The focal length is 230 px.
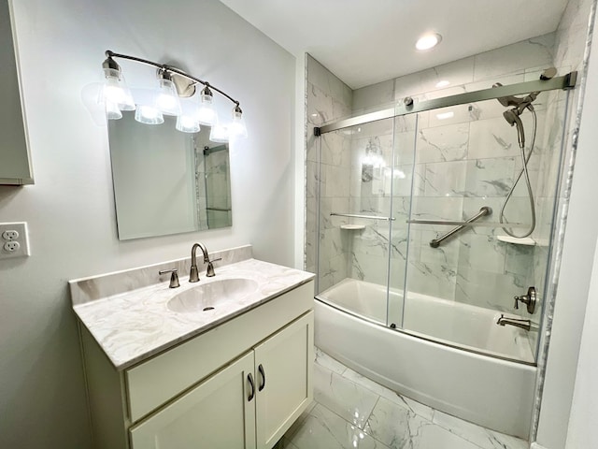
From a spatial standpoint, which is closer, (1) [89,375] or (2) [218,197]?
(1) [89,375]

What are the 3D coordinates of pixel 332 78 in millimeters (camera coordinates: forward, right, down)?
(2086, 301, -1325)

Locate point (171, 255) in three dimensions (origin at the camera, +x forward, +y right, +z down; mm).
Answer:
(1179, -653, 160)

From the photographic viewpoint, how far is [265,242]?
5.52ft

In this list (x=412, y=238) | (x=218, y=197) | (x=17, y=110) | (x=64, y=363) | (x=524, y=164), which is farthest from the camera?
(x=412, y=238)

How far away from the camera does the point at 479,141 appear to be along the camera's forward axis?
1.83 metres

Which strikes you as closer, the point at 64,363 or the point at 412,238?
the point at 64,363

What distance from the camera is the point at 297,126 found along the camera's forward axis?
185cm

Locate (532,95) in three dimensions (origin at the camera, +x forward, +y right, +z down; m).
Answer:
(1.40, 1.42, -0.78)

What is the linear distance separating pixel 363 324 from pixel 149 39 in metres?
2.03

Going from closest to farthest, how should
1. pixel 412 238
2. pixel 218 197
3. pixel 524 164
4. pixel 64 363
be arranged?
pixel 64 363 → pixel 218 197 → pixel 524 164 → pixel 412 238

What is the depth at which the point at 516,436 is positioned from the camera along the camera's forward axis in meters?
1.21

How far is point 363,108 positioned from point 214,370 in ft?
8.30

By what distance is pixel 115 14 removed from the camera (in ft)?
3.07

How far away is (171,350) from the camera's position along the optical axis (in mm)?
665

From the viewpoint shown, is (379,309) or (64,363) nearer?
(64,363)

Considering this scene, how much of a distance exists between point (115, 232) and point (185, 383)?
0.68 m

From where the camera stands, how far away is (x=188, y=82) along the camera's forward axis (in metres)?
1.18

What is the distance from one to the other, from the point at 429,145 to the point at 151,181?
2.14 meters

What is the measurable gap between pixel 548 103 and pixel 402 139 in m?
0.91

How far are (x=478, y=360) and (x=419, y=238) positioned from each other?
1.07 m

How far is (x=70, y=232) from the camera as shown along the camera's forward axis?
0.87m

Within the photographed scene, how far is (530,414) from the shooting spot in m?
1.18
